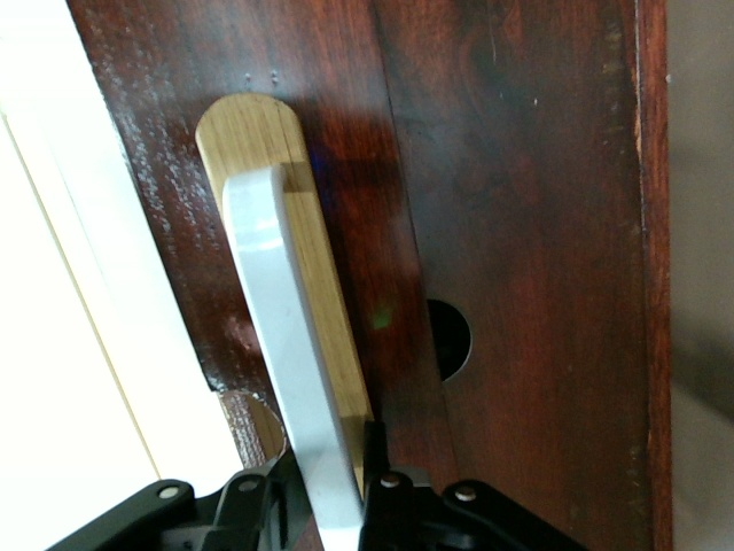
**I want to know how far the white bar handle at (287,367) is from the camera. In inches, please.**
4.5 inches

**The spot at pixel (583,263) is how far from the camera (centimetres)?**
19.0 centimetres

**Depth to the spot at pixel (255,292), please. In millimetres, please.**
109 millimetres

